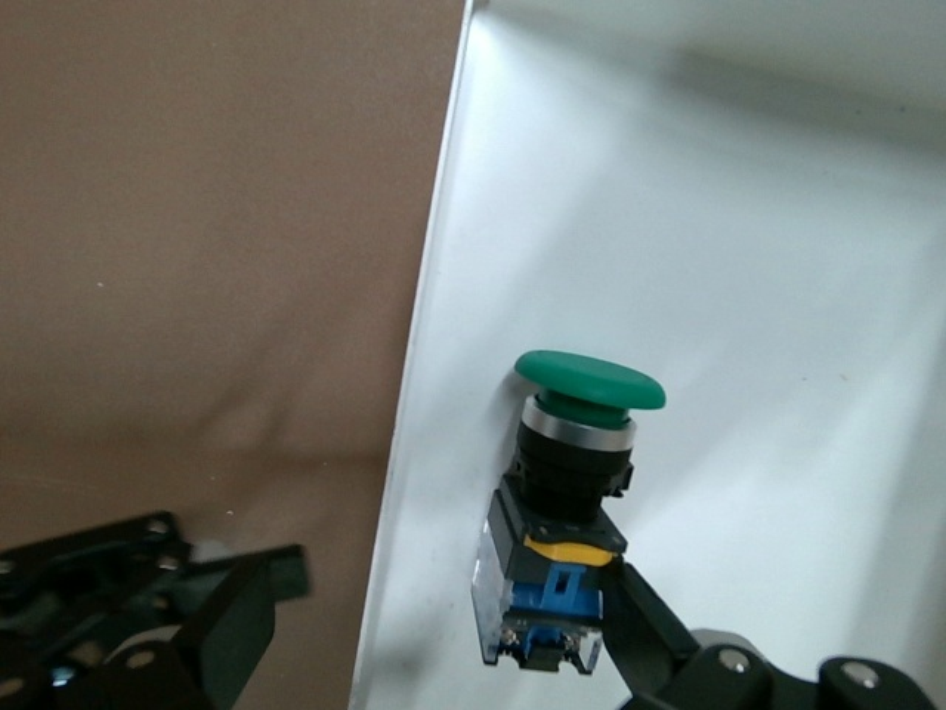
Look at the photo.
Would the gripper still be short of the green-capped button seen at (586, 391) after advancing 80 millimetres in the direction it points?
No
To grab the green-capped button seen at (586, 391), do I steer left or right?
Right
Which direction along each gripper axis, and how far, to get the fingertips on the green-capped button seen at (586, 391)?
48 millimetres to the right; 44 millimetres up; 35 millimetres forward
